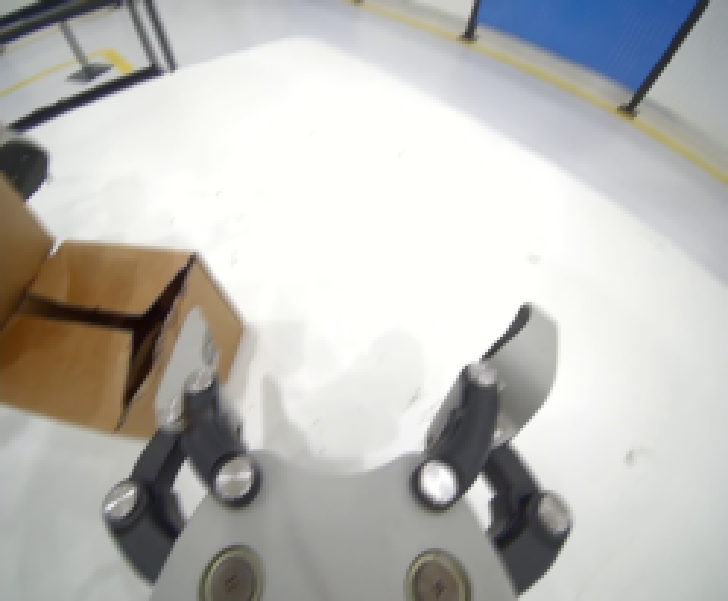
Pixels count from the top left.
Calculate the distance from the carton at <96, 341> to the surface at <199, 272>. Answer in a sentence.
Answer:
The 3D distance between the carton at <96, 341> and the surface at <199, 272> comes to 51mm.
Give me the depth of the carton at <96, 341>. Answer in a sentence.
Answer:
The camera sees the carton at <96, 341> at a depth of 118mm.
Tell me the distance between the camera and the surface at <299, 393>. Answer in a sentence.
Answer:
The distance from the camera to the surface at <299, 393> comes out to 183mm.
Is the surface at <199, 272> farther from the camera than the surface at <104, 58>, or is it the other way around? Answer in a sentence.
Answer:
Ranking the surface at <199, 272> and the surface at <104, 58> by depth, the farther comes out as the surface at <104, 58>.
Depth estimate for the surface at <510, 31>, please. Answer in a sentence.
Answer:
Measured from the camera, the surface at <510, 31> is 1927mm away.
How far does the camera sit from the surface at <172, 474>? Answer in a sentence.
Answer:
From where the picture was taken, the surface at <172, 474> is about 83mm away.
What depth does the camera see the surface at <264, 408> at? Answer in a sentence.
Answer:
The depth at the surface at <264, 408> is 179mm.
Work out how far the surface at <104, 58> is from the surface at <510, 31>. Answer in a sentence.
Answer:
The surface at <510, 31> lies at a distance from the surface at <104, 58> of about 3238mm.
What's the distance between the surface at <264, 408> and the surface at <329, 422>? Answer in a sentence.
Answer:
The direct distance between the surface at <264, 408> and the surface at <329, 422> works out to 43mm.
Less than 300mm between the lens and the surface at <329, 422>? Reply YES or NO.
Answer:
YES
